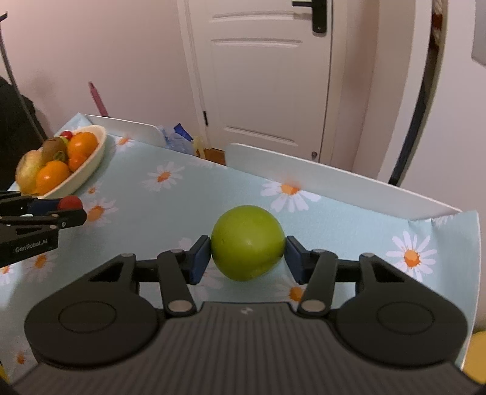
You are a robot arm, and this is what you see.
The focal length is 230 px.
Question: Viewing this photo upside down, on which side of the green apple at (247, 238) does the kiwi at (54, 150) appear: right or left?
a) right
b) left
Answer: a) right

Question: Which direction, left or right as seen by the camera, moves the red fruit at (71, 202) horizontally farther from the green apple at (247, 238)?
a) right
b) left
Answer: b) left

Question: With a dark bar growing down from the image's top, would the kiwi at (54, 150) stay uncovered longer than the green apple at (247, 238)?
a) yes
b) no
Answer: b) no

